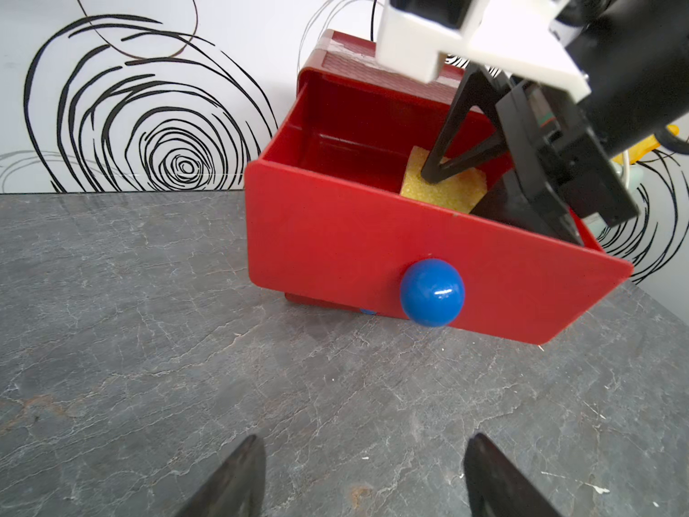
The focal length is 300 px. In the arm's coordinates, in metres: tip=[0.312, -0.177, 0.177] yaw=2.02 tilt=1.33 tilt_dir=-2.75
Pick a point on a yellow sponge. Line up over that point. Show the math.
Yellow sponge: pixel (458, 191)
Going straight down, the gripper lands: below the image
Error right in the image ≈ 0.079 m
Error up in the image ≈ 0.192 m
Image right, in the arm's axes = (cos(yaw), sin(yaw)) = (cos(2.02), sin(2.02)) = (-0.434, 0.901)
Image up, in the arm's axes = (-sin(yaw), cos(yaw)) = (-0.901, -0.434)
Move = error right · image right + error up · image up = 0.079 · (-0.434, 0.901) + 0.192 · (-0.901, -0.434) = (-0.207, -0.012) m
New position = tip + move = (0.312, -0.177) + (-0.207, -0.012) = (0.105, -0.189) m
Distance to move = √((-0.207)² + (-0.012)²) = 0.207 m
Lined up before moving (within 0.02 m)? 0.207 ≥ 0.02, so no
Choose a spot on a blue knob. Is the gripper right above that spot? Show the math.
Blue knob: pixel (431, 287)
Going straight down, the gripper lands: below the image
Error right in the image ≈ 0.028 m
Error up in the image ≈ 0.063 m
Image right, in the arm's axes = (cos(yaw), sin(yaw)) = (cos(2.02), sin(2.02)) = (-0.434, 0.901)
Image up, in the arm's axes = (-sin(yaw), cos(yaw)) = (-0.901, -0.434)
Move = error right · image right + error up · image up = 0.028 · (-0.434, 0.901) + 0.063 · (-0.901, -0.434) = (-0.069, -0.002) m
New position = tip + move = (0.312, -0.177) + (-0.069, -0.002) = (0.243, -0.179) m
Distance to move = √((-0.069)² + (-0.002)²) = 0.069 m
Lined up (within 0.02 m)? 0.069 ≥ 0.02, so no
